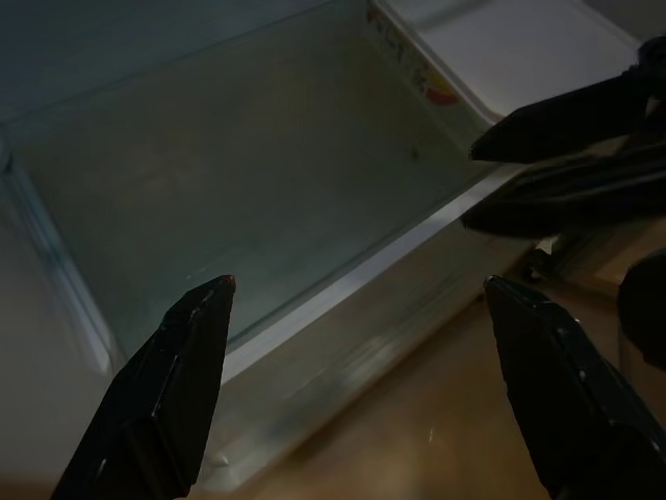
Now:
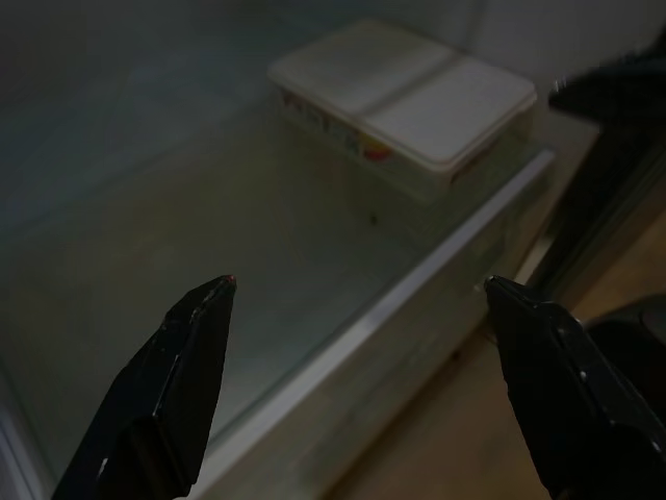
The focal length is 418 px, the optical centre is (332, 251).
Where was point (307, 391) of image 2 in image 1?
[361, 282]
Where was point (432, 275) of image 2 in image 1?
[491, 191]
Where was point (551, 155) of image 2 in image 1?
hidden
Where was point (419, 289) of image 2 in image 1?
[477, 203]
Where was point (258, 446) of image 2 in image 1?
[308, 329]
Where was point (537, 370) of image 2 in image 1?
on the gripper
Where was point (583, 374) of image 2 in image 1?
on the gripper
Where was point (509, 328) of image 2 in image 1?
on the gripper
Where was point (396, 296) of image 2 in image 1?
[455, 206]
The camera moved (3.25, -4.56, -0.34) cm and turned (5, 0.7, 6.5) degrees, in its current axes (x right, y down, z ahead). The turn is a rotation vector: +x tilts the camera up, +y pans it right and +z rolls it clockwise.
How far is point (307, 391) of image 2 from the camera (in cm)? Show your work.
In image 1: (361, 282)
Lens distortion: small
With the camera's turn undone = (361, 282) rotated by (-5, -0.7, -6.5) degrees = (362, 316)
Parallax in y = 316 - 391 = -75 px
Pixels from centre = 316 - 251 = 65 px
Depth = (focal length * move down - pixels from centre * move ahead) / parallax = (418 * (-4.56) - 65 * (-0.34)) / (-75) = (-1906.08 - (-22.1)) / (-75) = -1883.98 / (-75) = 25.1 cm
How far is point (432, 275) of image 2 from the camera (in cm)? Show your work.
In image 1: (491, 191)
Lens distortion: small
With the camera's turn undone = (491, 191) rotated by (-5, -0.7, -6.5) degrees = (478, 211)
Parallax in y = 211 - 275 = -64 px
Pixels from centre = 211 - 251 = -40 px
Depth = (focal length * move down - pixels from centre * move ahead) / parallax = (418 * (-4.56) - (-40) * (-0.34)) / (-64) = (-1906.08 - 13.6) / (-64) = -1919.68 / (-64) = 30.0 cm
